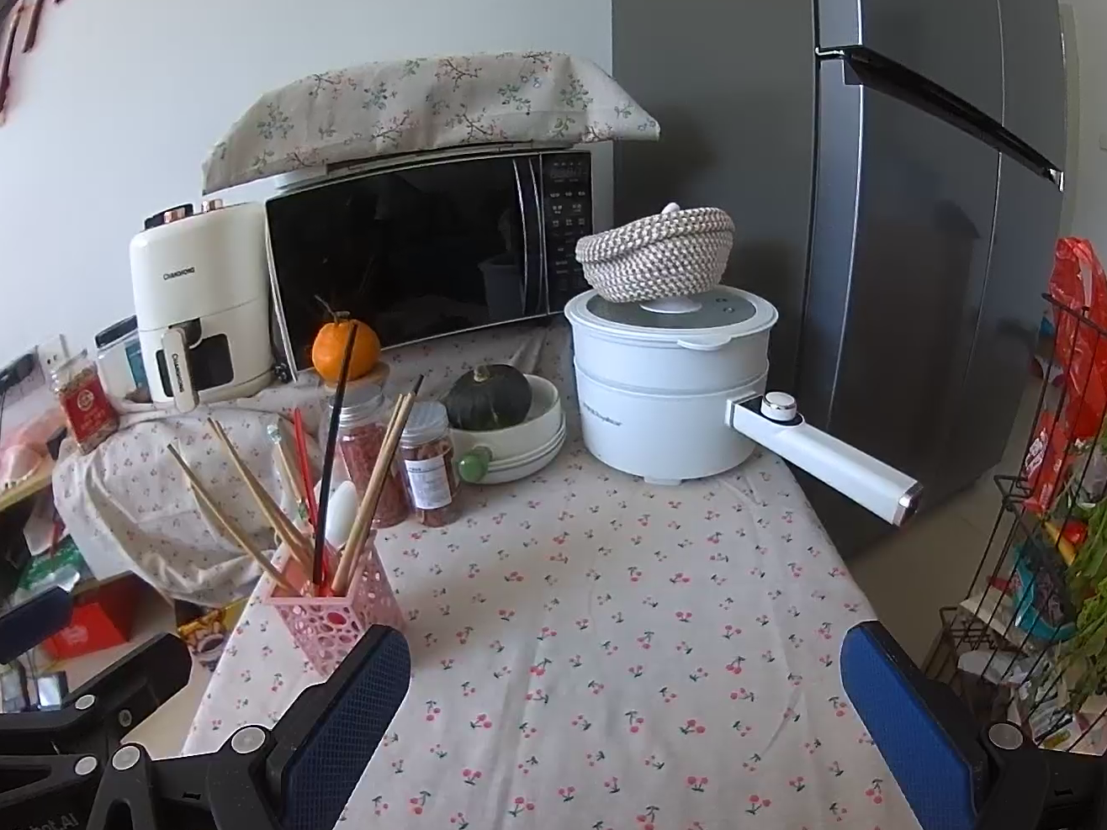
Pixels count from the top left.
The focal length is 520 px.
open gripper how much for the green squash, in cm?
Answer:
Roughly 10.0 cm.
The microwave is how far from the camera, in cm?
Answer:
Roughly 57.7 cm.
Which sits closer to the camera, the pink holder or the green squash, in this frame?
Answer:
The pink holder.
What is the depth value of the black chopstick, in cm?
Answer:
Roughly 28.4 cm.
